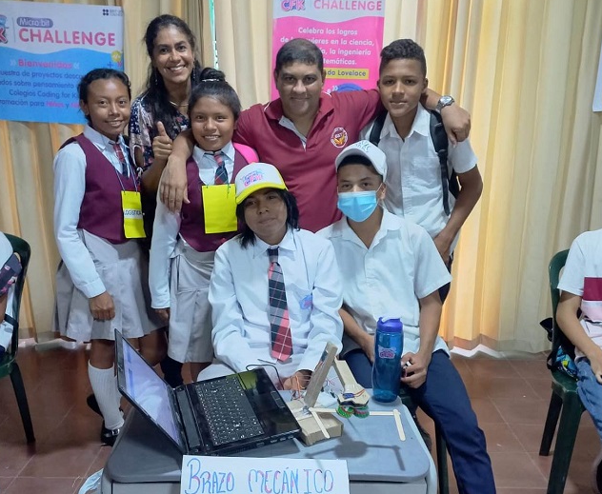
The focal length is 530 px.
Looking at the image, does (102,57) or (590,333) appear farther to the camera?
(102,57)

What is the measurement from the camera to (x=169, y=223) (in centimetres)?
187

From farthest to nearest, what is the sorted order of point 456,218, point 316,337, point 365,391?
point 456,218 → point 316,337 → point 365,391

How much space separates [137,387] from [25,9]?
2539mm

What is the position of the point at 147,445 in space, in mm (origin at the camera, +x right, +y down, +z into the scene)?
(-329, 426, 1136)

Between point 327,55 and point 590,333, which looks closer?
point 590,333

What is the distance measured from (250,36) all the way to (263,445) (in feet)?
7.77

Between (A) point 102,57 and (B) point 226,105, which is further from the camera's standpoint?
(A) point 102,57

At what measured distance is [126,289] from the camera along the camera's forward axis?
7.06 ft

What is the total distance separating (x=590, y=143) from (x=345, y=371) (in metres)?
2.52

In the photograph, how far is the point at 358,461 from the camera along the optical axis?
1.09 metres

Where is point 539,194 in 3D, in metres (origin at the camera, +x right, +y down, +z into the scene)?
(1.40, -0.31, 3.10)

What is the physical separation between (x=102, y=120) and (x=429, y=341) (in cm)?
146

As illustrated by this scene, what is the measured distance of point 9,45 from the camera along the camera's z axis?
2.87m

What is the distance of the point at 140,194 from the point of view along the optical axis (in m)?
2.11

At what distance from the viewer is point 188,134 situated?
1.95 metres

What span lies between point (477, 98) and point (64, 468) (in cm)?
276

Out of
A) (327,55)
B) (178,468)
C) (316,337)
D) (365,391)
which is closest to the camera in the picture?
(178,468)

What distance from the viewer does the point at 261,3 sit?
9.55 feet

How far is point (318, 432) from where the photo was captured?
45.6 inches

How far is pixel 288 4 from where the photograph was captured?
2.76 metres

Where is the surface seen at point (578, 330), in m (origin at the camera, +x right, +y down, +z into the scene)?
(0.99, 0.30, 1.88)

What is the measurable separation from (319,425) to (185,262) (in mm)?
956
